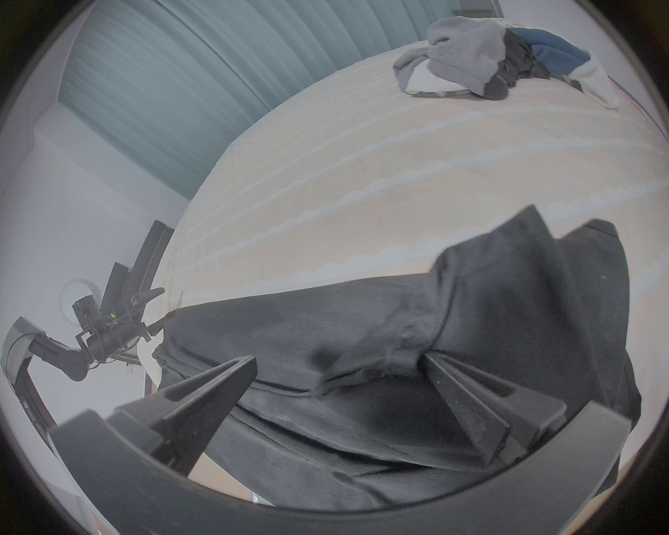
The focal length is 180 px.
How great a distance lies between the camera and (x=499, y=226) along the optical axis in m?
0.098

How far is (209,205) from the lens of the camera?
1.762 feet

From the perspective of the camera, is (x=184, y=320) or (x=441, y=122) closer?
(x=441, y=122)

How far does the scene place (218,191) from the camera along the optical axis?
1.781 ft

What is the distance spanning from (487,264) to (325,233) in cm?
14.2

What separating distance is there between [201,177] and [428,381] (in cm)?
249.8

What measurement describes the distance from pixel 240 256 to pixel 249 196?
6.46 inches

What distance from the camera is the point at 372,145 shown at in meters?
0.207

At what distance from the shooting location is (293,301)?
0.160 m

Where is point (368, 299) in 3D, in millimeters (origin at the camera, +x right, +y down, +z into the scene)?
(24, 22, 126)

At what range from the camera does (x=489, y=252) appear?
0.096 metres

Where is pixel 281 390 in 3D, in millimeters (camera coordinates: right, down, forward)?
(-44, 101, 128)

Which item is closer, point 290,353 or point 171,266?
point 290,353

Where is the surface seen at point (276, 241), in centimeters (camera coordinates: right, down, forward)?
(-7.2, -3.3, 21.9)

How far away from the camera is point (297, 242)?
198 mm

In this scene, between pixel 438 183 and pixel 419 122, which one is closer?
pixel 438 183

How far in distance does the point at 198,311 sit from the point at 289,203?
0.740ft

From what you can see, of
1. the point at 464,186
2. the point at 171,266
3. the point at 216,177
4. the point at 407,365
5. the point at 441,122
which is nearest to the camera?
the point at 407,365

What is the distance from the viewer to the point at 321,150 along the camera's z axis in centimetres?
26.8

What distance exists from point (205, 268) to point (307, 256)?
0.275 meters

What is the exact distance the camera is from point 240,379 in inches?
2.88

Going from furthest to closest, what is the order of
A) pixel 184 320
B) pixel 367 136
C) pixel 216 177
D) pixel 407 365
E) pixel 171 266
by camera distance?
pixel 216 177 > pixel 171 266 > pixel 184 320 > pixel 367 136 > pixel 407 365

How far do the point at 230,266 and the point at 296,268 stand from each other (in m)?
0.149
